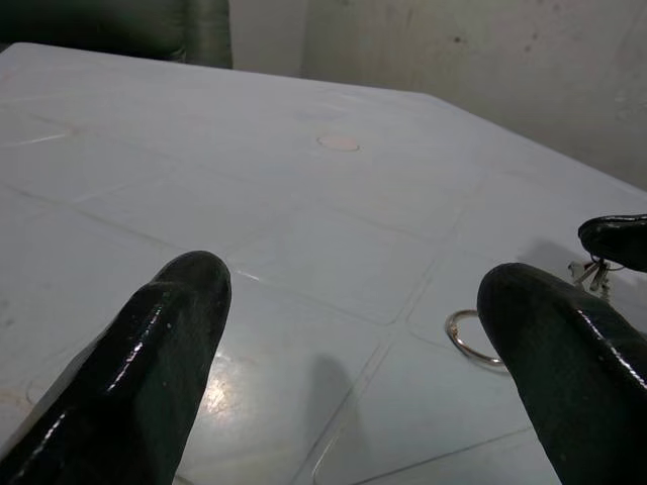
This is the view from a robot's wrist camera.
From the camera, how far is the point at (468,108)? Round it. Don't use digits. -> ninety-six centimetres
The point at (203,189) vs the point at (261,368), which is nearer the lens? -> the point at (261,368)
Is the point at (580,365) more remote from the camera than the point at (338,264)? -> no
